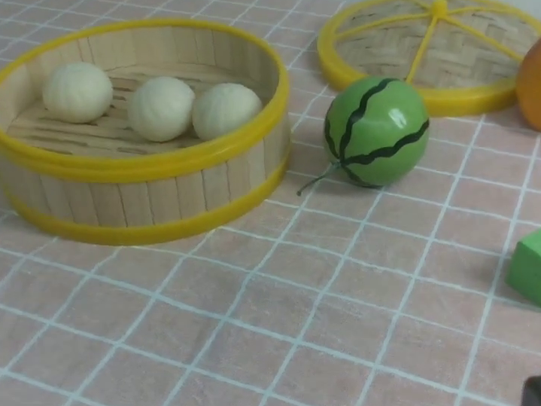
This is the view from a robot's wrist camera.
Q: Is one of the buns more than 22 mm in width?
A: Yes
